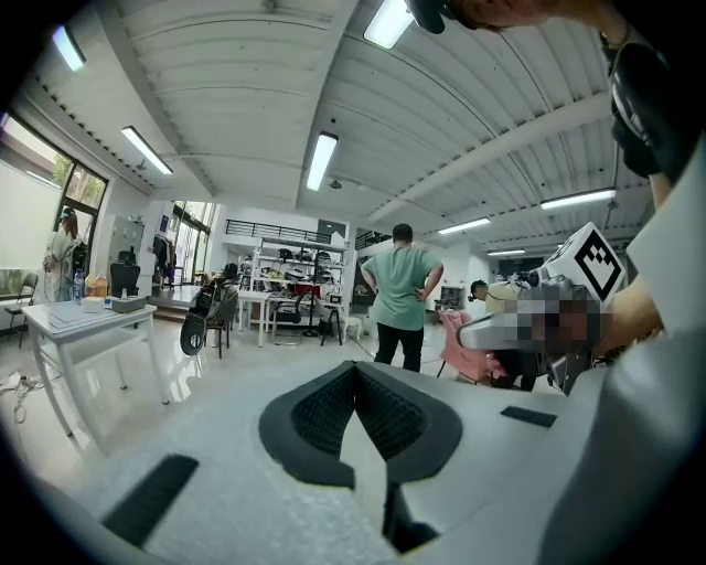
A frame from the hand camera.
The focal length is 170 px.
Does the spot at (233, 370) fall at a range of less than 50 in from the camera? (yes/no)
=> No.
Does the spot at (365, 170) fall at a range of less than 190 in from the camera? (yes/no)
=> Yes.
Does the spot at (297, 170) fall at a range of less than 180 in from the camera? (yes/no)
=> Yes.
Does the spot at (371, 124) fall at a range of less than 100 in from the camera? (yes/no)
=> Yes.
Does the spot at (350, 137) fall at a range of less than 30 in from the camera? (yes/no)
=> No.
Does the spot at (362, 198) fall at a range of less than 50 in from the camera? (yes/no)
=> No.
